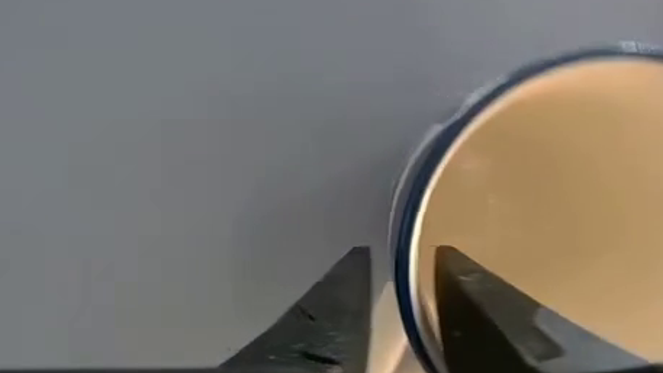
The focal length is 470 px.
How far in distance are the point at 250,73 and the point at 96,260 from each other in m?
0.105

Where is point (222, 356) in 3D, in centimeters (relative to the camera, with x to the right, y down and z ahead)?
(-4.8, 7.6, 21.4)

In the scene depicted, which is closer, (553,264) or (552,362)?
(552,362)

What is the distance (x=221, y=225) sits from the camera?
0.694 ft

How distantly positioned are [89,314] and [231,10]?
0.477 ft

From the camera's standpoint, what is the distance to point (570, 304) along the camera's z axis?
0.392ft

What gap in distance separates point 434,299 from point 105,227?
16.1 centimetres

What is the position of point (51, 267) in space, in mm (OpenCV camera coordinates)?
(-121, 35, 213)

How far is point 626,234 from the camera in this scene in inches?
4.54

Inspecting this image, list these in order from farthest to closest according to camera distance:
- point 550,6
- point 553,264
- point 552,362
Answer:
1. point 550,6
2. point 553,264
3. point 552,362

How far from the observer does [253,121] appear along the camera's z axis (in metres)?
0.210

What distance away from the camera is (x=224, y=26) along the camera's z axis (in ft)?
0.684

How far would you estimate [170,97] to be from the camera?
0.688ft

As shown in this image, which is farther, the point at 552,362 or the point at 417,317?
the point at 417,317

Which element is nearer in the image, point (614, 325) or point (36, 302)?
point (614, 325)

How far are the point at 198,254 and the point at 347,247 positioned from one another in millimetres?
65

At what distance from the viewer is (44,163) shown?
0.693 feet

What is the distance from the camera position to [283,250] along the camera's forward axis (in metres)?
0.212

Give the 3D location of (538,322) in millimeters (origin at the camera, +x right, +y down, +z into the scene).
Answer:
(31, 20, 68)

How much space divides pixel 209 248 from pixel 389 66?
0.112 m

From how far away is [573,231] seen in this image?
122mm

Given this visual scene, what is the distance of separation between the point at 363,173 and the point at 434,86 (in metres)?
0.050

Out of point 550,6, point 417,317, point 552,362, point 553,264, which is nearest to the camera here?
point 552,362
